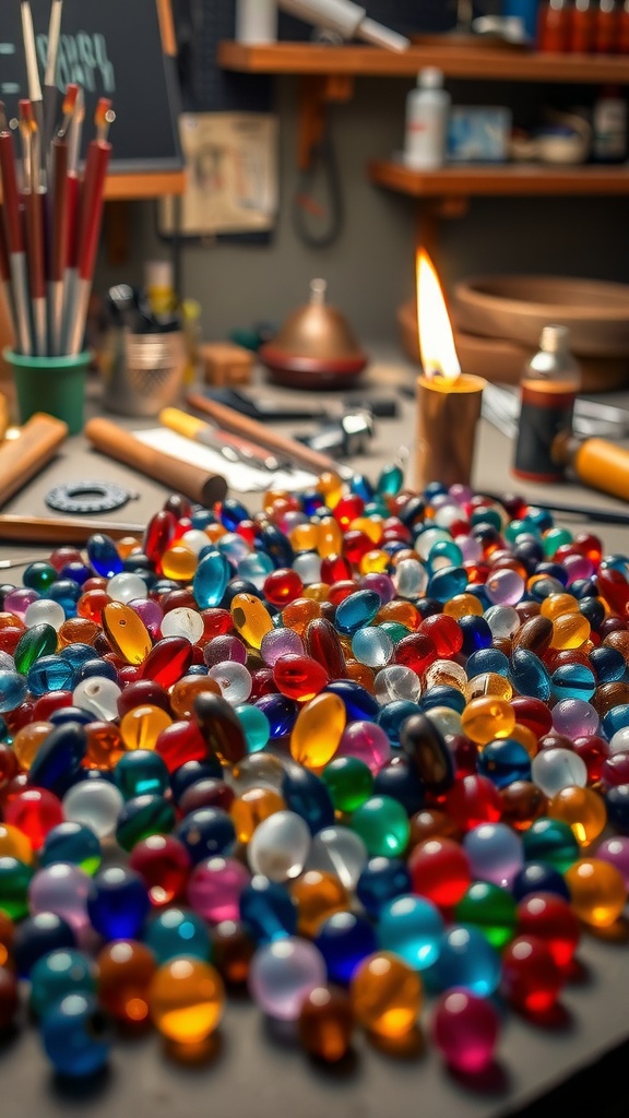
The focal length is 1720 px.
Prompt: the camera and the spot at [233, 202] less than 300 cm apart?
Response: yes

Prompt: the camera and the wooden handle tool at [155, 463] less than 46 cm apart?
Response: no

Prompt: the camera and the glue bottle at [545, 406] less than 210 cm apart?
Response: yes

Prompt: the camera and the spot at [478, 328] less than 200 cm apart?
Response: yes

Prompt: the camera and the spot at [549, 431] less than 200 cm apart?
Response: yes

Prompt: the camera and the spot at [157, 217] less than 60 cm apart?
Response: no

